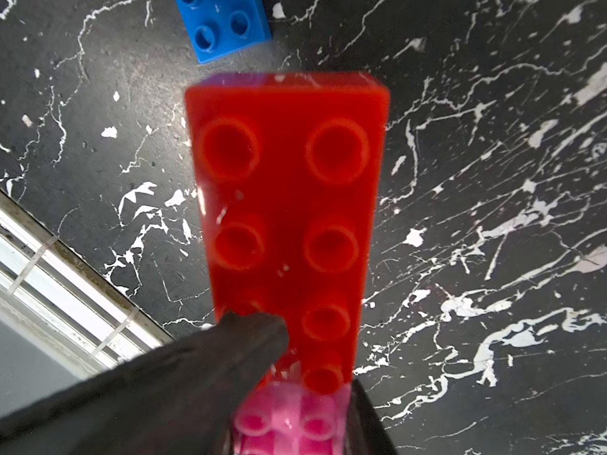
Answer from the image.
**In this picture, how far from the camera is the pink brick located at (290,427)?**
8.5 cm

**In this picture, how far from the camera is the spot at (401,147)?**
16.7 cm

**In this picture, how far from the camera is the spot at (458,270)?**
19.8 cm

